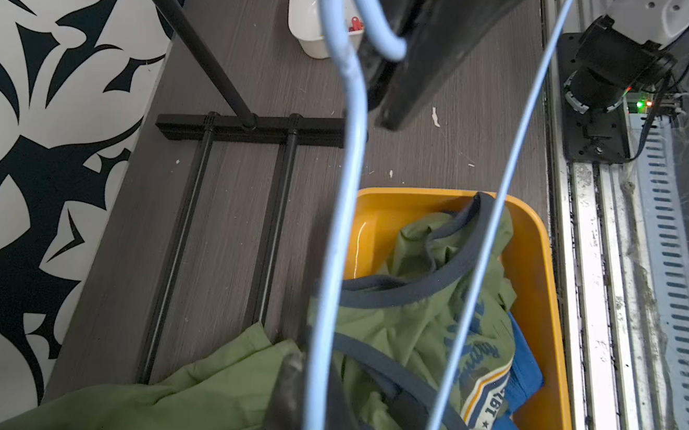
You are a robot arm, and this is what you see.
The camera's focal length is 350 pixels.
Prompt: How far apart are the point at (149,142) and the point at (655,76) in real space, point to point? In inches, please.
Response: About 29.9 inches, straight-line.

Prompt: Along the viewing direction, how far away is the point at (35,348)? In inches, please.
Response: It's 20.3 inches away.

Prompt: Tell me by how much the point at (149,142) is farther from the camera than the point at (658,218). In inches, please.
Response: Around 5.7 inches deeper.

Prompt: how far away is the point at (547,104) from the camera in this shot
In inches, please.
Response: About 21.8 inches from the camera.

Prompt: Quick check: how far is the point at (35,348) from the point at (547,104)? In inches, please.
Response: They're about 34.0 inches apart.

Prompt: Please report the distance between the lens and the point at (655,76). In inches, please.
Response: 17.1 inches, roughly.

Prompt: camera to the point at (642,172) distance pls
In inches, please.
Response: I'd estimate 19.9 inches.

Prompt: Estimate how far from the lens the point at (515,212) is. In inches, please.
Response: 17.7 inches.

